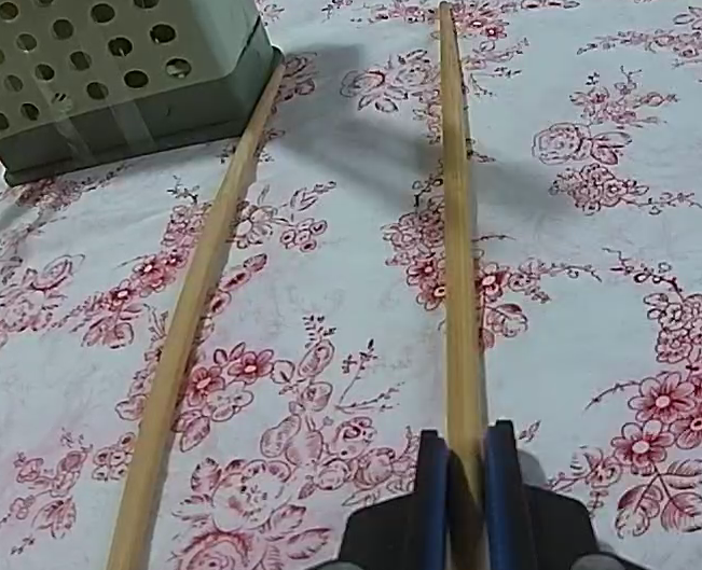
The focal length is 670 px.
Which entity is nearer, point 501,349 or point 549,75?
point 501,349

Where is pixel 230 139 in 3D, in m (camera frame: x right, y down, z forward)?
(-0.045, -0.053, 0.237)

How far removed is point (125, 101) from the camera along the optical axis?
231 millimetres

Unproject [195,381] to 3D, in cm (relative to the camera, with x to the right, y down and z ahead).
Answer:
(-4.0, 2.4, 16.4)

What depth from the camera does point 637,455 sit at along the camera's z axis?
12.0cm

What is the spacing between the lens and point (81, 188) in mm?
247

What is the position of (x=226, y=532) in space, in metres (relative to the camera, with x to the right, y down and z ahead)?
(-0.028, 0.053, 0.135)

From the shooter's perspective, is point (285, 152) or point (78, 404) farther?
point (285, 152)

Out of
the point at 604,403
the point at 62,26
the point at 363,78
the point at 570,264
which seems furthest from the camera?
the point at 363,78

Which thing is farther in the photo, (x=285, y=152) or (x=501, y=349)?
(x=285, y=152)

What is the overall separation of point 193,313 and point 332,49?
138 mm

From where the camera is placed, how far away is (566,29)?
0.756ft

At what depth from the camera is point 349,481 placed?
13.5 centimetres

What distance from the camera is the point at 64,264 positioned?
0.708 ft

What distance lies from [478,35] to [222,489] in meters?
0.190

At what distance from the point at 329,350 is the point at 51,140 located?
6.58 inches

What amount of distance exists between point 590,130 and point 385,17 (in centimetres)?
12.1

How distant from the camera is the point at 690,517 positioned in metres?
0.108

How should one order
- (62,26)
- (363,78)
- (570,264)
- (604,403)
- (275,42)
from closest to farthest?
(604,403), (570,264), (62,26), (363,78), (275,42)

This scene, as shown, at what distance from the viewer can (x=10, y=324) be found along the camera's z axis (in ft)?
0.665

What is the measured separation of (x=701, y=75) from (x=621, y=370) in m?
0.125

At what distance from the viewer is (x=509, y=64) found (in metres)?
0.223
